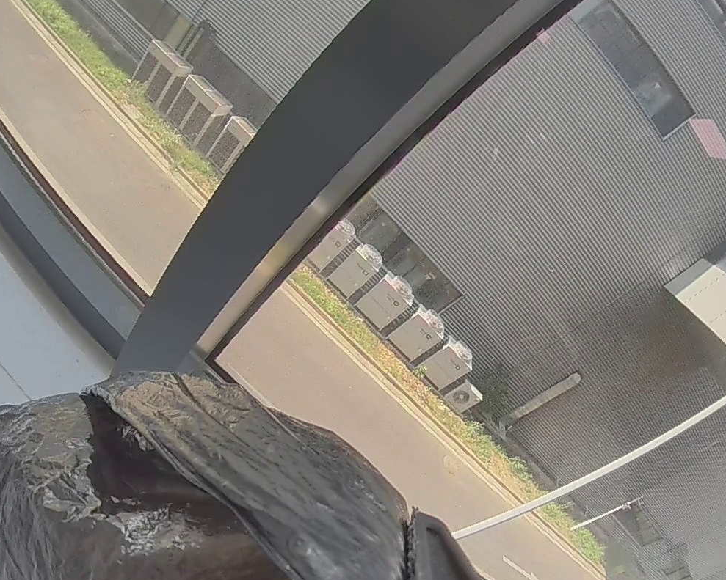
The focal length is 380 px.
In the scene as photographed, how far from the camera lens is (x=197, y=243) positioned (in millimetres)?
297

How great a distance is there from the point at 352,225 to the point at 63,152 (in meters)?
0.48

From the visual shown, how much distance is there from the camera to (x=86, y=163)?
495mm

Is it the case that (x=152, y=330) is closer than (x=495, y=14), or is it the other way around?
(x=495, y=14)

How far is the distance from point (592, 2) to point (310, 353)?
532mm

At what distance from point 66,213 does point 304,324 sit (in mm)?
417

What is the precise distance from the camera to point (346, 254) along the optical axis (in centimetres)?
45.2

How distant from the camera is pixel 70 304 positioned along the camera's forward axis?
47.9 cm

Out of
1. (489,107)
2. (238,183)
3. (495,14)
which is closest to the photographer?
(495,14)

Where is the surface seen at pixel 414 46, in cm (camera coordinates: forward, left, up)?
(21.3, -2.9, 15.0)

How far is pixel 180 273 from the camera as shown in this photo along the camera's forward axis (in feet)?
1.03

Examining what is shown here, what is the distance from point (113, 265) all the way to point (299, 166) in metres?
0.43

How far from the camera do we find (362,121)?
23.7 centimetres

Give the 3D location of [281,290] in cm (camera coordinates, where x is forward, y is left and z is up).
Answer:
(48.8, 10.5, 0.0)

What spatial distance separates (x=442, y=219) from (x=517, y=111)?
0.14 m

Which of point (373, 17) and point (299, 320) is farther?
point (299, 320)

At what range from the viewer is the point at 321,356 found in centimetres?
52.5

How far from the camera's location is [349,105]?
23.5 centimetres

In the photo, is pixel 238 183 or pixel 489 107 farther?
pixel 489 107

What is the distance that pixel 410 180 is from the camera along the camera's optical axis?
40.2 cm

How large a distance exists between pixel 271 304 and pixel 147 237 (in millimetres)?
208

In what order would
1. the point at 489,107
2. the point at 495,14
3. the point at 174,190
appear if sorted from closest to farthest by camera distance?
the point at 495,14 → the point at 489,107 → the point at 174,190

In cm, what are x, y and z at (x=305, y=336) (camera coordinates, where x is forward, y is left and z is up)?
(51.3, 7.8, -6.2)
